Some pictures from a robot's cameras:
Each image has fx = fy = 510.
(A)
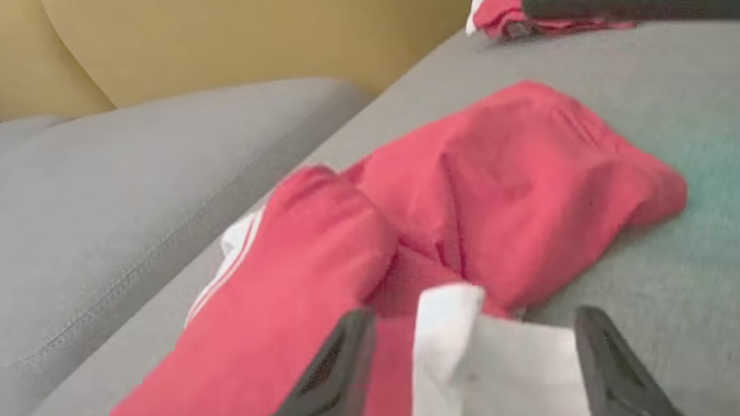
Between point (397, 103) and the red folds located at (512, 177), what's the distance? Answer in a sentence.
distance from point (397, 103) to the red folds located at (512, 177) is roughly 24.9 centimeters
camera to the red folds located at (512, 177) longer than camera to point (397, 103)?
No
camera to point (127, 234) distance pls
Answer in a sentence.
The depth of point (127, 234) is 56.0 centimeters.
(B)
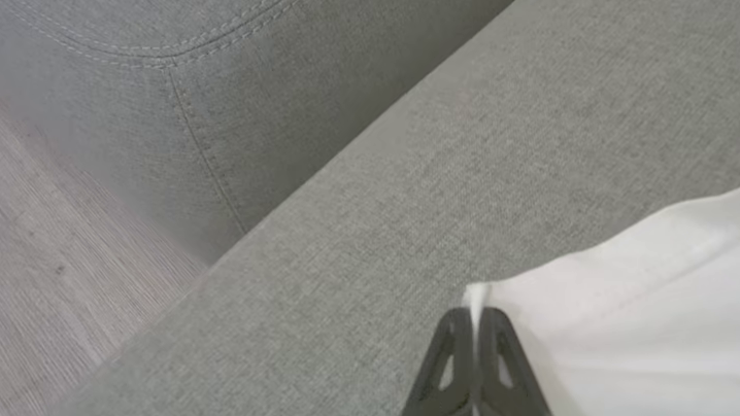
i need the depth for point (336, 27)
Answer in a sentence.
The z-distance from the camera to point (336, 27) is 30.6 centimeters.
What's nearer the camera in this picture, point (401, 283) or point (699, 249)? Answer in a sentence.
Weighing point (401, 283) against point (699, 249) for camera distance, the nearer is point (699, 249).
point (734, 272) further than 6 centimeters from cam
Yes
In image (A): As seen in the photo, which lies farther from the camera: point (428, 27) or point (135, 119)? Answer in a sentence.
Measured from the camera, the farther of point (428, 27) and point (135, 119) is point (135, 119).
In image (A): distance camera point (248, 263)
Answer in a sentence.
From the look of it, point (248, 263) is 18.4 centimeters from the camera.
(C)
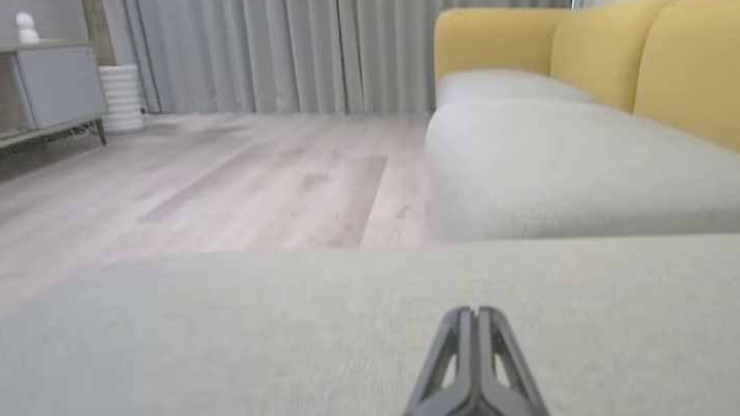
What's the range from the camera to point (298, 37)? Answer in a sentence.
Relative to the camera, point (298, 37) sits at a depth of 367.2 centimeters.
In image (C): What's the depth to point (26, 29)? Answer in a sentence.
In camera coordinates, point (26, 29) has a depth of 267.4 centimeters.
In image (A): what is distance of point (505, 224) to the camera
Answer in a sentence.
The distance between the camera and point (505, 224) comes out to 19.8 centimeters.
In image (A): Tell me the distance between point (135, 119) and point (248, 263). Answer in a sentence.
In the real scene, point (135, 119) and point (248, 263) are separated by 82.2 centimeters, point to point.
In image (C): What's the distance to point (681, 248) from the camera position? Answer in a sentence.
Point (681, 248) lies at roughly 38.6 centimeters from the camera.
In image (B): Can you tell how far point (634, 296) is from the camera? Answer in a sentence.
Along the camera's viewing axis, point (634, 296) is 12.4 centimeters out.
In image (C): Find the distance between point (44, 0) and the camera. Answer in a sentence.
The distance between the camera and point (44, 0) comes out to 300.4 centimeters.
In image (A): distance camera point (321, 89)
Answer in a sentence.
The range from the camera to point (321, 89) is 73.4 centimeters.
